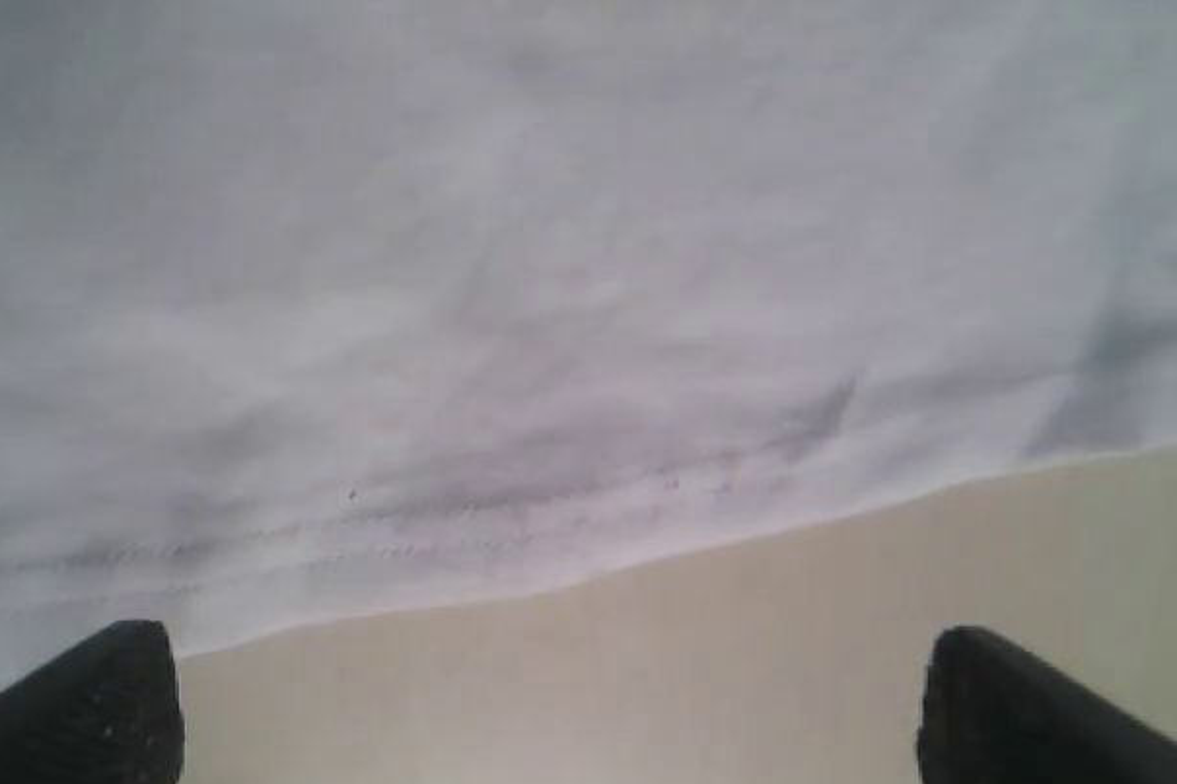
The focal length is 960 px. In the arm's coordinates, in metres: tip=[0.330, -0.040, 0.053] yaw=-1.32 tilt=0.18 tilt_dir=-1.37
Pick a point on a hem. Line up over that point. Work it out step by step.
Hem: pixel (419, 551)
Where the gripper would land: (477, 456)
Error right in the picture ≈ -0.012 m
Error up in the picture ≈ -0.019 m
Picture right, in the arm's axes = (cos(yaw), sin(yaw)) = (cos(-1.32), sin(-1.32)) = (0.248, -0.969)
Picture up, in the arm's axes = (-sin(yaw), cos(yaw)) = (0.969, 0.248)
Move = error right × picture right + error up × picture up = -0.012 × (0.248, -0.969) + (-0.019) × (0.969, 0.248) = (-0.021, 0.007) m
Target = tip + move = (0.330, -0.040) + (-0.021, 0.007) = (0.309, -0.033) m
Length of the move = √((-0.021)² + 0.007²) = 0.022 m
Lined up already (within 0.02 m)? 0.022 ≥ 0.02, so no
